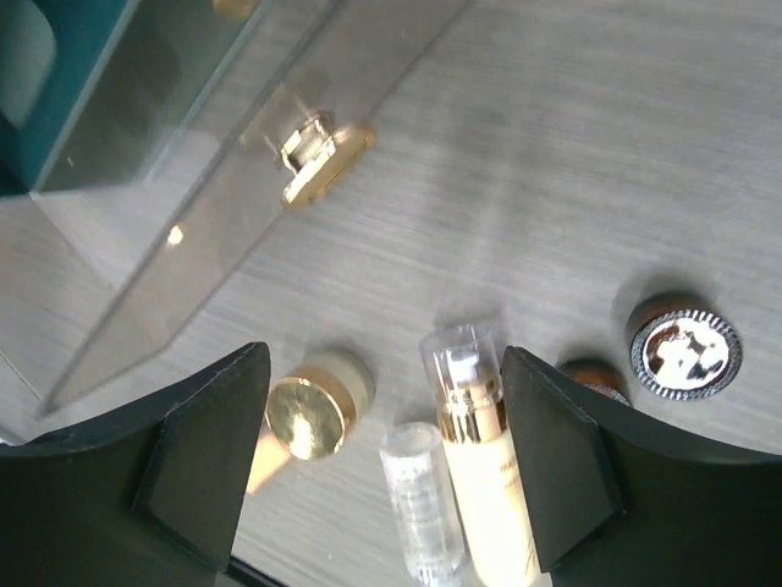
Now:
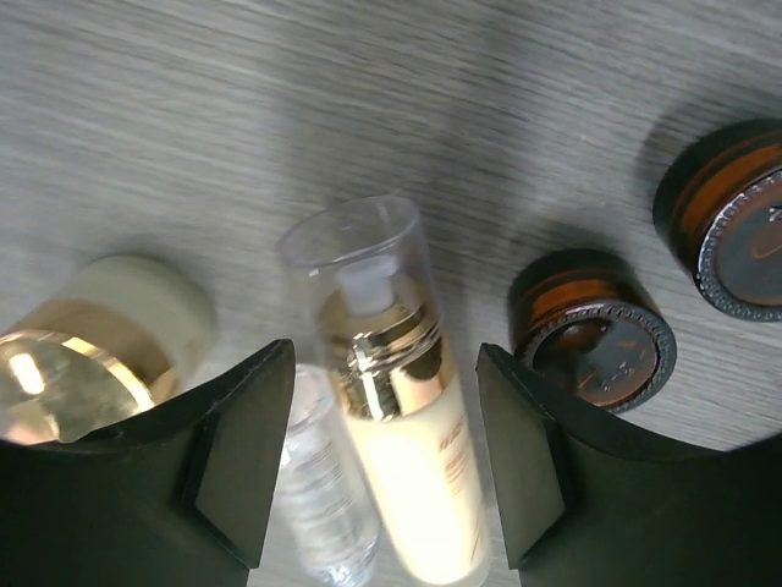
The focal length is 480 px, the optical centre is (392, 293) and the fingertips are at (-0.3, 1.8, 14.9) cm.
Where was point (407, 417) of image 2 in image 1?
[481, 443]
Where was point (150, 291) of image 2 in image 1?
[346, 368]
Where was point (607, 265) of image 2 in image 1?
[603, 369]
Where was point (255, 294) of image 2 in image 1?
[399, 375]
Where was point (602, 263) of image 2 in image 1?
[600, 367]
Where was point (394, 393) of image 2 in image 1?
[474, 426]
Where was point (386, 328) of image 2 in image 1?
[471, 389]
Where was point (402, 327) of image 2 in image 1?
[480, 389]
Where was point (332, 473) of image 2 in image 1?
[436, 489]
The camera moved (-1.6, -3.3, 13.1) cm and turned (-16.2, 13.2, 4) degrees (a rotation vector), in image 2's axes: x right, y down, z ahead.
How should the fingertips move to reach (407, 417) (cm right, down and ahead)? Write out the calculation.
Match in image 1: (481, 443)
Lens distortion: small
With the camera's turn undone = (481, 443) rotated by (16.2, -13.2, -4) degrees = (372, 299)
Shift in y = 299 - 417 = -118 px
Pixels from centre = 299 - 293 = 6 px
Depth = (focal length * move down - pixels from centre * move ahead) / shift = (480 * (-3.3) - 6 * 13.1) / (-118) = (-1584 - 78.6) / (-118) = -1662.6 / (-118) = 14.1 cm
Right of the camera = (x - centre x) * depth / focal length = (407 - 392) * 14.1 / 480 = 0.4 cm
Down from the camera = (y - centre y) * depth / focal length = (417 - 293) * 14.1 / 480 = 3.6 cm
Offset = (right, down, depth) - fingertips = (0.4, 3.6, 14.1) - (-0.3, 1.8, 14.9) = (0.7, 1.8, -0.8) cm
Would closing now pinch that exact spot? yes
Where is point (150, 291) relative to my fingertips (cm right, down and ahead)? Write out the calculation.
Match in image 1: (346, 368)
Lens distortion: small
With the camera's turn undone = (346, 368) rotated by (16.2, -13.2, -4) degrees = (230, 238)
Shift in x = 230 - 150 = 80 px
Pixels from centre = 230 - 392 = -162 px
Depth = (focal length * move right - pixels from centre * move ahead) / shift = (480 * (-1.6) - (-162) * 13.1) / 80 = (-768 - (-2122.2)) / 80 = 1354.2 / 80 = 16.9 cm
Right of the camera = (x - centre x) * depth / focal length = (150 - 392) * 16.9 / 480 = -8.5 cm
Down from the camera = (y - centre y) * depth / focal length = (291 - 293) * 16.9 / 480 = -0.1 cm
Offset = (right, down, depth) - fingertips = (-8.5, -0.1, 16.9) - (-0.3, 1.8, 14.9) = (-8.2, -1.9, 2.0) cm
Would closing now pinch that exact spot? no
